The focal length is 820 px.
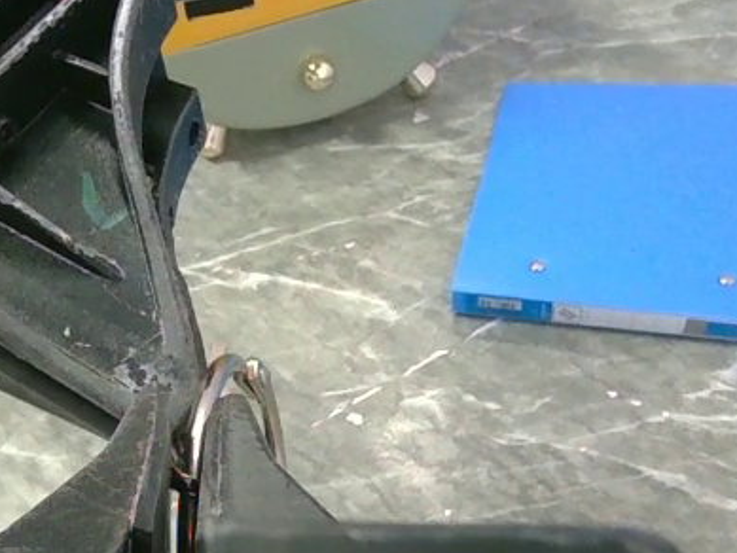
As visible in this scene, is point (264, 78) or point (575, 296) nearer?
point (575, 296)

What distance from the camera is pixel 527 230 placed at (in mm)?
472

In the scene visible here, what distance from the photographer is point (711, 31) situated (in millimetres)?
626

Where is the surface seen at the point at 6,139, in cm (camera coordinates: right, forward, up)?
(-8.2, 17.7, 3.1)

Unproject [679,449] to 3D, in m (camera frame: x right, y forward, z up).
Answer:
(0.135, 0.385, -0.077)

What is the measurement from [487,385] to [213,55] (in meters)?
0.264

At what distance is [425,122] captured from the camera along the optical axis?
0.586 m

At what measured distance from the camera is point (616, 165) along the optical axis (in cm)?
51.2

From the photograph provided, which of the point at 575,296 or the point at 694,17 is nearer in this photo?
the point at 575,296

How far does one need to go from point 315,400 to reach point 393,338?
0.057 metres

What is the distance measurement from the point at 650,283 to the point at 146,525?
1.264 feet

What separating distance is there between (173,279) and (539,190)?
36.7 centimetres

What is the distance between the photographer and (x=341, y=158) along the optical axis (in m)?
0.564

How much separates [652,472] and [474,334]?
0.109 m

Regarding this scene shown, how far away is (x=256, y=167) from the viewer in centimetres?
56.7

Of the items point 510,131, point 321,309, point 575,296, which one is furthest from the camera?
point 510,131

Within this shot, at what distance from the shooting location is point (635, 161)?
0.515 metres

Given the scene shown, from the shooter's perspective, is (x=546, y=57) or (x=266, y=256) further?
(x=546, y=57)

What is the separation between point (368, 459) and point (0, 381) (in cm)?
23.3

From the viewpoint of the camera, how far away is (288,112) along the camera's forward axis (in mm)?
556

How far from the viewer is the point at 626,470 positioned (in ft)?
1.242

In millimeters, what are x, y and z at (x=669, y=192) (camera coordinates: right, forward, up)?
(163, 488, 46)

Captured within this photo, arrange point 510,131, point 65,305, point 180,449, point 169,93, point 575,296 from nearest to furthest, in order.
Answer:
point 180,449 < point 65,305 < point 169,93 < point 575,296 < point 510,131
